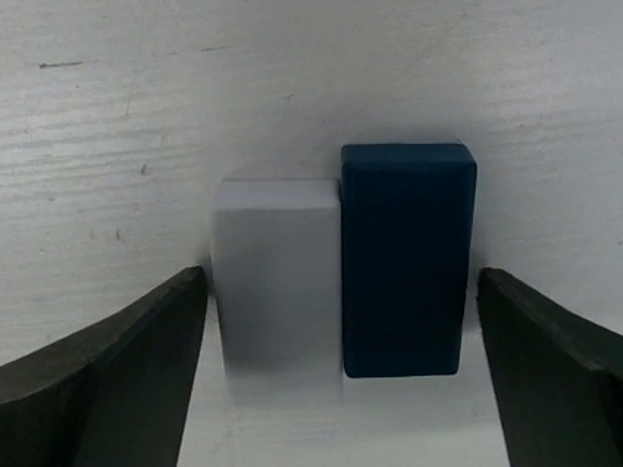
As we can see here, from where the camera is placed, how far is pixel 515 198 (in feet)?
0.454

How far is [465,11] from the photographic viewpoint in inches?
4.67

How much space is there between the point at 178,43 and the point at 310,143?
1.43 inches

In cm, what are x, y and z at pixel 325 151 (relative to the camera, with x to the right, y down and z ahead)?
(0.3, -1.9, 13.5)

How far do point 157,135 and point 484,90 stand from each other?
75 mm

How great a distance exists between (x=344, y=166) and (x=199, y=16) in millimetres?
44

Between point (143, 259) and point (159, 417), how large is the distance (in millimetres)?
48

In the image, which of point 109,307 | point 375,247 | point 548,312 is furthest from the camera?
point 109,307

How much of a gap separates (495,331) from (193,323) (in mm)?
70

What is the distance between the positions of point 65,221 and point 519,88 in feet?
0.372

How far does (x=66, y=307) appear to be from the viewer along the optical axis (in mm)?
159

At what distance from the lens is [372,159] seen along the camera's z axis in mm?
124

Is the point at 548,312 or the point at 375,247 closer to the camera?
the point at 548,312

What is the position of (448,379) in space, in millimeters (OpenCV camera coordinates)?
(39, 42, 165)

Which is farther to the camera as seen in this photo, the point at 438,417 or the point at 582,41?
the point at 438,417

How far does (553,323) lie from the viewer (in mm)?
100

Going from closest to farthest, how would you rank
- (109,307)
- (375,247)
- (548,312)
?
1. (548,312)
2. (375,247)
3. (109,307)

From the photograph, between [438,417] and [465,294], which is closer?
[465,294]

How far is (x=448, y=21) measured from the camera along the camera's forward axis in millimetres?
120

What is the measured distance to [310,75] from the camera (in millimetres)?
127

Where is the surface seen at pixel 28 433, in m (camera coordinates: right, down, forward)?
(-0.032, 0.023, 0.069)

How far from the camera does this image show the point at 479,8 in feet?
0.387

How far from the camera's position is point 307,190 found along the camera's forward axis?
132 mm
